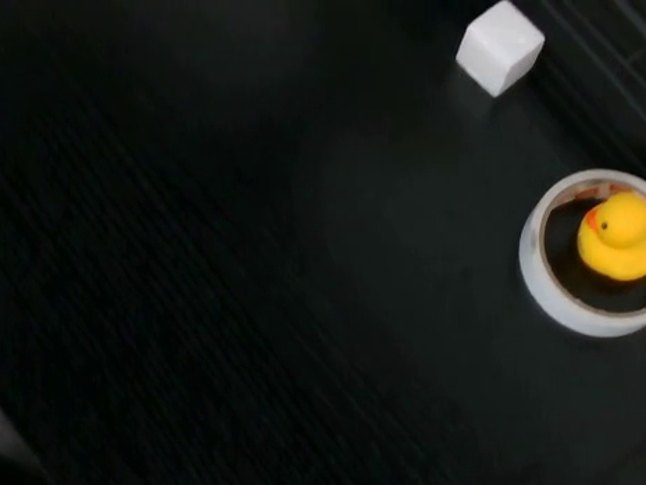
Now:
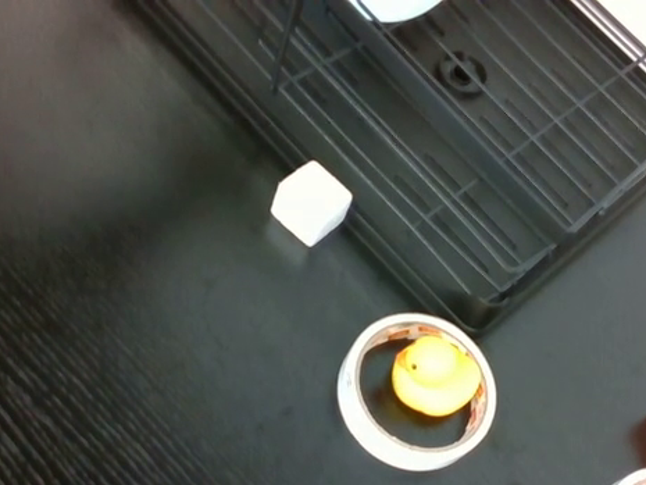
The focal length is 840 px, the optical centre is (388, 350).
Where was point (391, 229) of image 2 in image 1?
[584, 78]
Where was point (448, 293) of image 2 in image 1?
[644, 148]
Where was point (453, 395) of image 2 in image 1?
[643, 259]
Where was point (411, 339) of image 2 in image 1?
[600, 199]
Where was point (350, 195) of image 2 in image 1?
[543, 38]
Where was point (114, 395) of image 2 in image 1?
[301, 248]
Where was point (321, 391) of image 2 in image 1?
[502, 251]
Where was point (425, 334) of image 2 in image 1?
[616, 192]
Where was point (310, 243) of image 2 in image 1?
[495, 94]
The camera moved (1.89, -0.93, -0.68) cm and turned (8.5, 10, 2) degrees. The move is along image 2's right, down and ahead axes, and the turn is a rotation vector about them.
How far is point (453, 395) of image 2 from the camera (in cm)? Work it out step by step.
In image 1: (643, 259)
Lens distortion: small
Corrected for the turn = (643, 259) rotated by (-8.5, -10, -2) degrees = (487, 379)
Disparity in x = 487 - 453 = 34 px
Pixels from centre = 487 - 388 = 99 px
Depth = (focal length * move right - pixels from centre * move ahead) / disparity = (840 * 1.89 - 99 * (-0.68)) / 34 = (1587.6 - (-67.32)) / 34 = 1654.92 / 34 = 48.7 cm
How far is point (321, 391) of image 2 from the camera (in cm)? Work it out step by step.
In image 1: (502, 251)
Lens distortion: small
Corrected for the turn = (502, 251) rotated by (-8.5, -10, -2) degrees = (353, 375)
Disparity in x = 353 - 321 = 32 px
Pixels from centre = 353 - 388 = -35 px
Depth = (focal length * move right - pixels from centre * move ahead) / disparity = (840 * 1.89 - (-35) * (-0.68)) / 32 = (1587.6 - 23.8) / 32 = 1563.8 / 32 = 48.9 cm
